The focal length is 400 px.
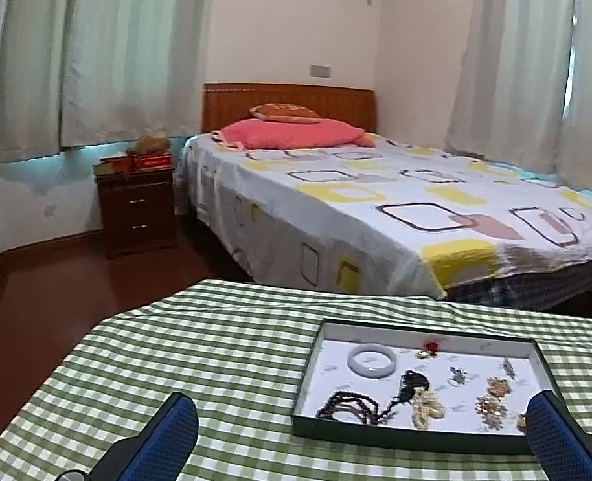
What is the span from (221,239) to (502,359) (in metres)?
1.469

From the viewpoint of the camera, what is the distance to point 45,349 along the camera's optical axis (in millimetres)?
1341

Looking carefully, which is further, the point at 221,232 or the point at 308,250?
the point at 221,232

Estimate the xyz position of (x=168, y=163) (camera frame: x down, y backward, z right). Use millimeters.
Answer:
(-446, -2183, -734)

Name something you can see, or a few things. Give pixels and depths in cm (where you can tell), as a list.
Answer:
- nightstand [136,208]: 212.4 cm
- shallow dark-rimmed tray [415,441]: 36.9 cm
- dark bead necklace [353,408]
- bed [396,204]: 107.4 cm
- pale jade bangle [373,361]

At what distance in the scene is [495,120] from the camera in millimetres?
1935

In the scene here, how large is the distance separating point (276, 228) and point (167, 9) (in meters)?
1.770

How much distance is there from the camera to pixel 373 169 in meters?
1.623

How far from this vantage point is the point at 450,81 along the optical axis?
7.629ft

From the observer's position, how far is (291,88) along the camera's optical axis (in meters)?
2.681

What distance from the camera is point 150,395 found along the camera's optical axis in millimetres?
461

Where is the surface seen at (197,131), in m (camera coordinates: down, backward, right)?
(-0.684, -2.403, -0.628)

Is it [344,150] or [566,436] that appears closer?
[566,436]

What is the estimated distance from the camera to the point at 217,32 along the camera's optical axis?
2358 millimetres

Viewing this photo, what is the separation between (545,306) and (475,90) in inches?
59.26

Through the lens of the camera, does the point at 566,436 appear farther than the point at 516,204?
No

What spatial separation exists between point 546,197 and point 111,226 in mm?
2179

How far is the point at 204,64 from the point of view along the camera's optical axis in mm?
2270
